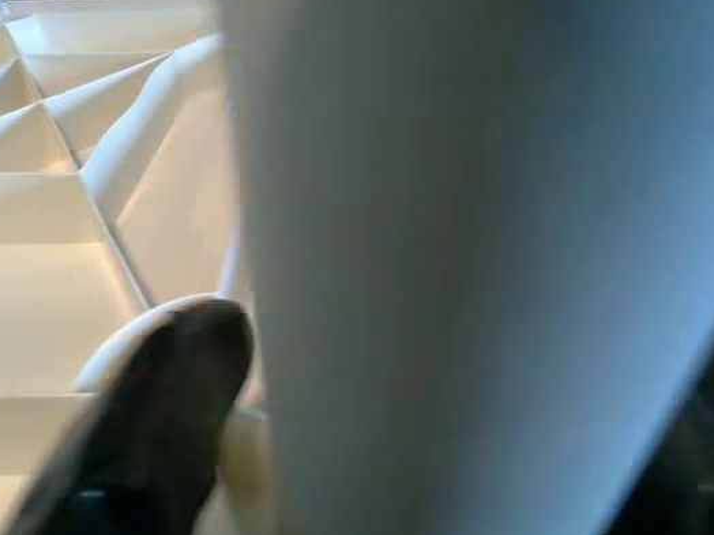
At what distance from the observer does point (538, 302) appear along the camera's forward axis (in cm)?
5.0

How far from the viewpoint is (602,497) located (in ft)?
0.192

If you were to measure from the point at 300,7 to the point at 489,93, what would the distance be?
0.018 m

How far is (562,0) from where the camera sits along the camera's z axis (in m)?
0.039

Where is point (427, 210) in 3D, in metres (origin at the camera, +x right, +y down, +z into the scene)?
(0.006, -0.005, 0.047)

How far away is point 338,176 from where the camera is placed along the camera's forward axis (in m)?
0.051

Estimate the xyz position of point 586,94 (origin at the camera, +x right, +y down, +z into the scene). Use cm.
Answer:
(1.8, -1.3, 4.3)

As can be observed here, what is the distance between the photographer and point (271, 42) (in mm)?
52

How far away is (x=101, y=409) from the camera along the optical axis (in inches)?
2.48

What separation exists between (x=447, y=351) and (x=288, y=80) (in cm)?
3.0

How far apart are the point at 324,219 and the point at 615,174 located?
0.025 metres

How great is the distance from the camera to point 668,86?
4.3 cm

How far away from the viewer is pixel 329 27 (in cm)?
4.5

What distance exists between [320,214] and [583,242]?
24 mm

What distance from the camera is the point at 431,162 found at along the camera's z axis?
4.5 centimetres

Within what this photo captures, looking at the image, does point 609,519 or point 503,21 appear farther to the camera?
point 609,519

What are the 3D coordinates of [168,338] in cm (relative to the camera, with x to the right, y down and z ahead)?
(-2.6, 1.0, 7.5)

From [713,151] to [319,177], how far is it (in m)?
0.033
